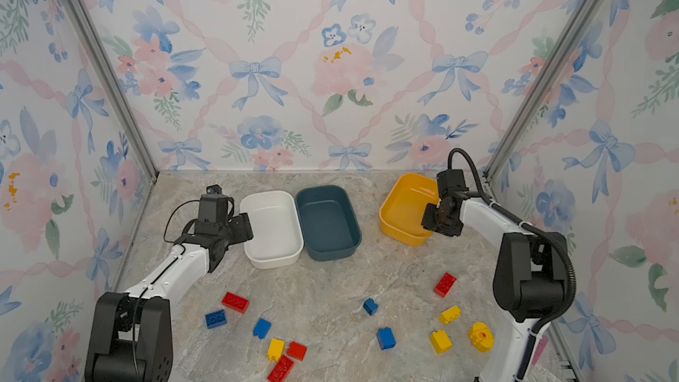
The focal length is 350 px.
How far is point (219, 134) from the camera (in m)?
1.142
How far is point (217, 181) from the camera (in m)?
1.208
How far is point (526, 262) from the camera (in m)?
0.556
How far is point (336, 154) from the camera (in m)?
1.216
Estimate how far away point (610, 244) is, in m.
0.787
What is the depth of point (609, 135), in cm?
79.4
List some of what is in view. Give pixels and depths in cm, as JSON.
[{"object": "red lego brick", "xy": [235, 301], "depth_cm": 91.1}, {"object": "small blue lego brick", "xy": [370, 307], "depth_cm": 89.6}, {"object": "red lego brick", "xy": [444, 286], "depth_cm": 94.3}]
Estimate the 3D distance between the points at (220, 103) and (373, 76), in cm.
45.5
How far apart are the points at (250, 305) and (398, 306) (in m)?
0.388
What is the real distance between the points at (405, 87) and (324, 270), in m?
0.577
